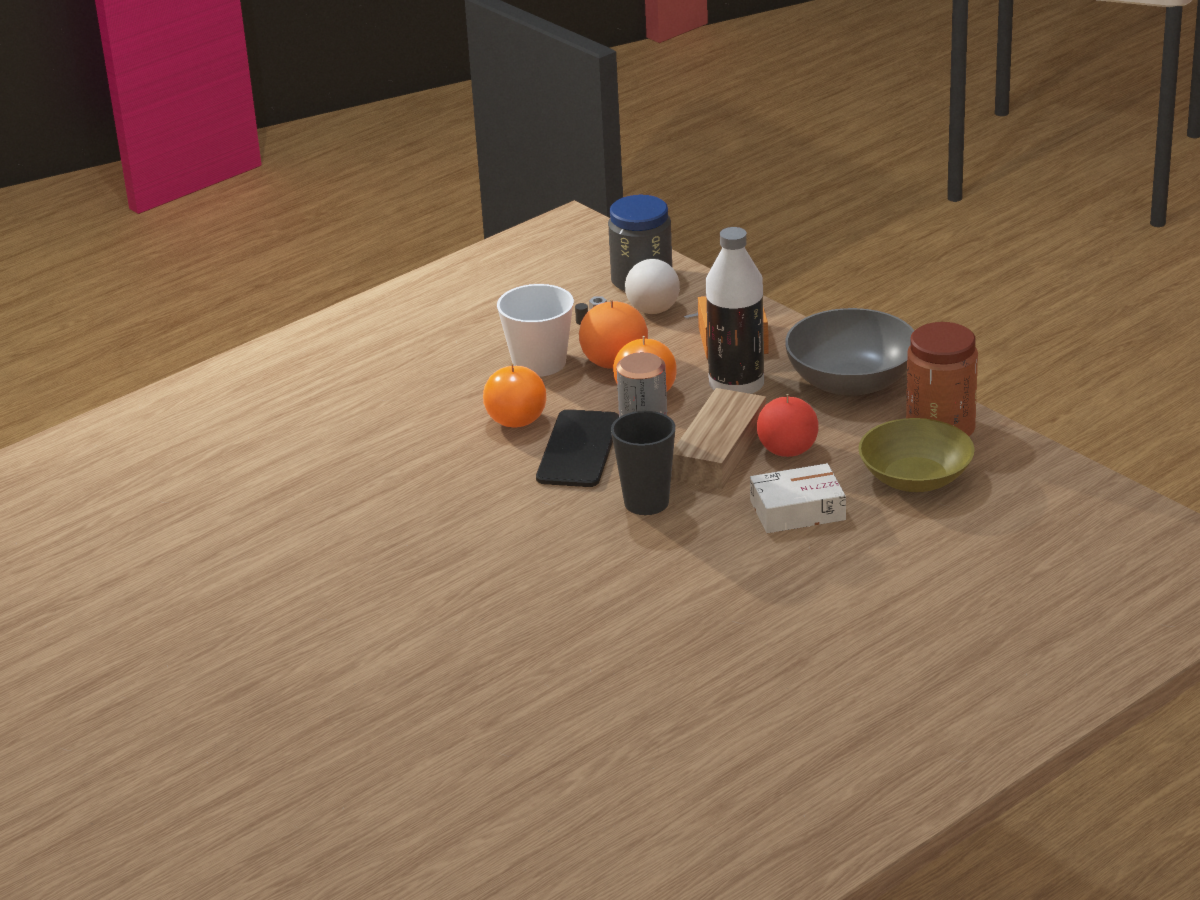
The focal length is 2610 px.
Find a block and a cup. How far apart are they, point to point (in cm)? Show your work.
Block: at (717, 438), depth ≈ 288.0 cm
Cup: at (537, 326), depth ≈ 302.5 cm
Difference in the image plane ≈ 24.1 cm
Depth difference = 302.5 − 288.0 = 14.5 cm
Distance = √(difference in the image plane² + depth difference²) = √(24.1² + 14.5²) = 28.1 cm
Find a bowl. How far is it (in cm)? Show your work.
Pixel: (916, 453)
Edge pixels: (860, 455), (973, 455)
Span in pixels = 973 − 860 = 113 px
True span ≈ 12.3 cm
Distance = focal length × true span ÷ span in pixels = 2610 × 12.3 ÷ 113 = 284.1 cm
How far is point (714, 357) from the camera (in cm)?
300.4
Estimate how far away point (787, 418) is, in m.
2.87
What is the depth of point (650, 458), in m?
2.77
